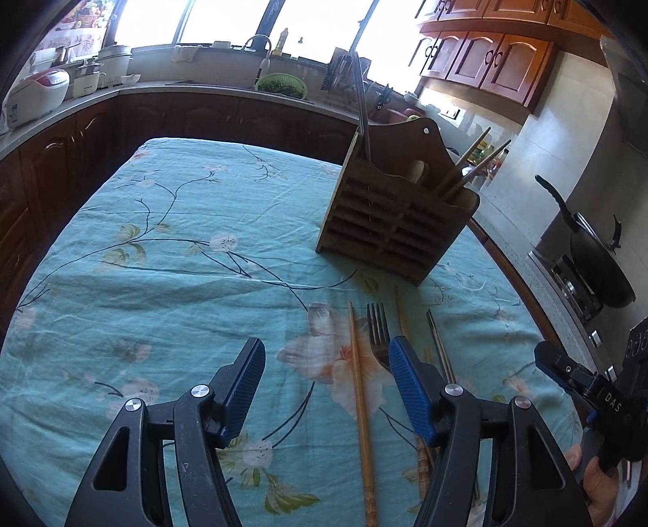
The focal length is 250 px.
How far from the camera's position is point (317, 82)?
1.40 metres

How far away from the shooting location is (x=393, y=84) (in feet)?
4.99

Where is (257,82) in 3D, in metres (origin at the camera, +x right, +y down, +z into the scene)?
(-0.415, -1.186, 1.173)

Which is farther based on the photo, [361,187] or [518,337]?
[518,337]

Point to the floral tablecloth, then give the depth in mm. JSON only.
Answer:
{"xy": [170, 260], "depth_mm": 221}

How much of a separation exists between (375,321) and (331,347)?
63mm

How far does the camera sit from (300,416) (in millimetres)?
166

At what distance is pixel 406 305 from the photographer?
0.29m

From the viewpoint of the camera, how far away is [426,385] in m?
0.08

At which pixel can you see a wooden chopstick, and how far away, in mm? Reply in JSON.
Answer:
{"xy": [361, 389], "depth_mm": 195}

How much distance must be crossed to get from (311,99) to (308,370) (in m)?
1.69

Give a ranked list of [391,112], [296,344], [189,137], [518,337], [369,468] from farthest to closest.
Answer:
[391,112] → [189,137] → [518,337] → [296,344] → [369,468]

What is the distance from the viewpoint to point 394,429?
0.18 meters

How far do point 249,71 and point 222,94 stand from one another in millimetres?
516

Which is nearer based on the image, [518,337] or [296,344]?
[296,344]

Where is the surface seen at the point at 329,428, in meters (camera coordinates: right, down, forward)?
(0.003, 0.114, 0.166)

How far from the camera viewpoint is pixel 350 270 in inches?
11.92

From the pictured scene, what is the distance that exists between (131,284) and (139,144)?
54.23 inches

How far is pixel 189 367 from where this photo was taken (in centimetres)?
16.1
